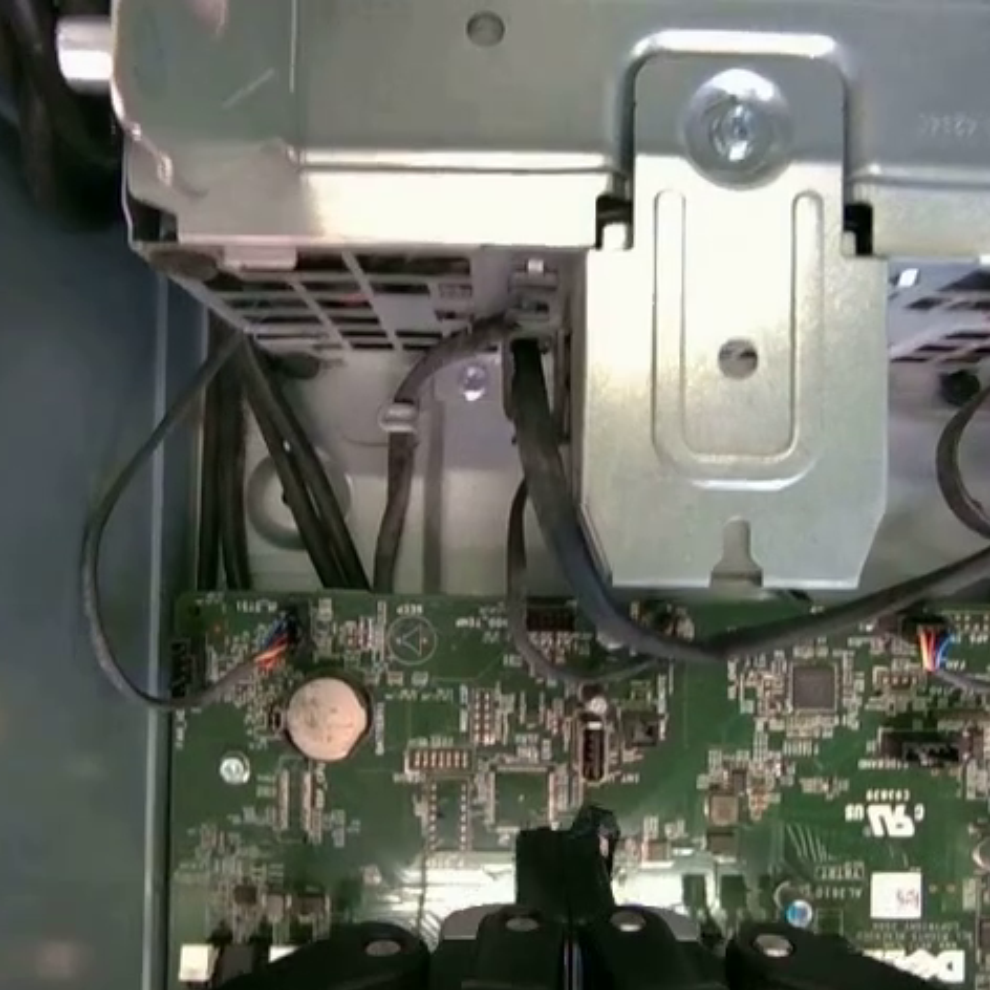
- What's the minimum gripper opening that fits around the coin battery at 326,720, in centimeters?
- around 2.1 cm
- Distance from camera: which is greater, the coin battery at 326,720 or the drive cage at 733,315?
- the coin battery
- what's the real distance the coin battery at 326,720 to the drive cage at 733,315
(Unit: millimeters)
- around 136 mm
